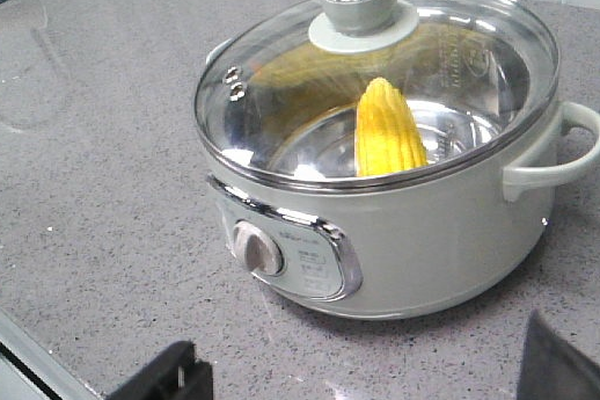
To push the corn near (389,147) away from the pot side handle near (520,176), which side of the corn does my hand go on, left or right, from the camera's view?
right

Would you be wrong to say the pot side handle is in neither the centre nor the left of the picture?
no

